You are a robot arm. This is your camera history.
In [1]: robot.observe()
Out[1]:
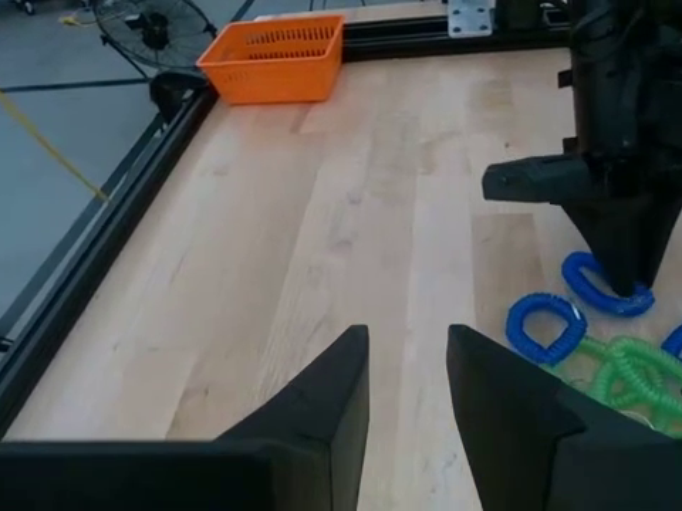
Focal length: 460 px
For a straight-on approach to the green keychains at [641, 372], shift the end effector 6 inches to the right and 3 inches down.
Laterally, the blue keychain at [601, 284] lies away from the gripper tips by 6 inches to the right.
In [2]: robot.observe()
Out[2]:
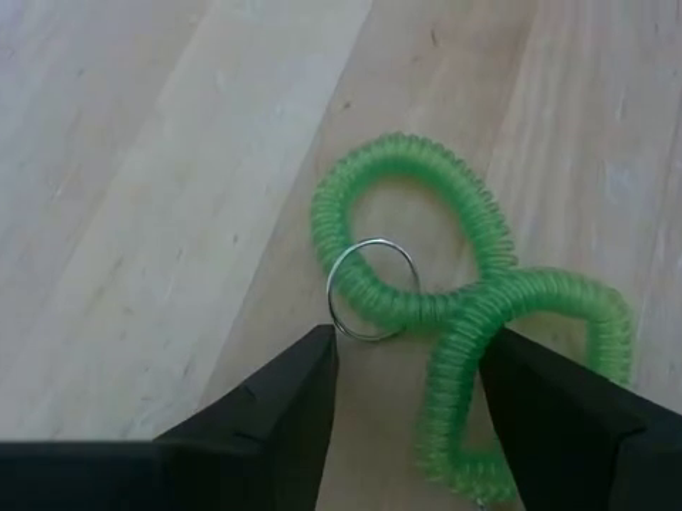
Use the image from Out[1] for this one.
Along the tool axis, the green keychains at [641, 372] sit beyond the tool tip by 5 inches.
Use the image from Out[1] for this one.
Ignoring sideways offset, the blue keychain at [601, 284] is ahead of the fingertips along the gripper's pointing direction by 7 inches.
